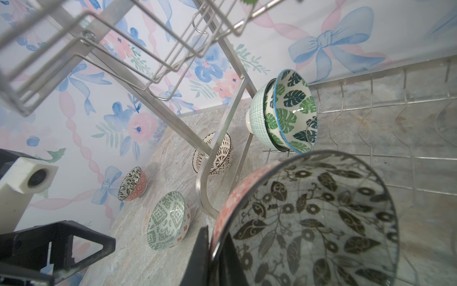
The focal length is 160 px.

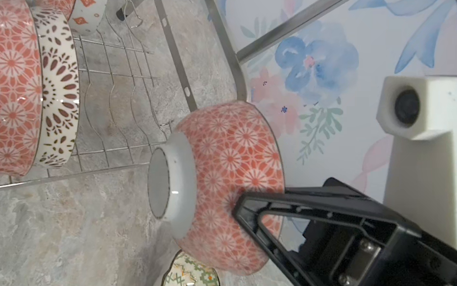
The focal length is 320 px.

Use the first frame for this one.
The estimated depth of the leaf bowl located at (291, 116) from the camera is 12.2 inches.
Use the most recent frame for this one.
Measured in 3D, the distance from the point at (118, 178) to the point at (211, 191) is 8.1 inches.
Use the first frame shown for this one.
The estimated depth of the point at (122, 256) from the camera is 17.7 inches.
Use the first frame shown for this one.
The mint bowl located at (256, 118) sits 9.9 inches from the camera.
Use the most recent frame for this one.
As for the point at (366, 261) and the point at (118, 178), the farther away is the point at (118, 178).
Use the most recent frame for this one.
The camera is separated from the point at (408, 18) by 25.1 inches.
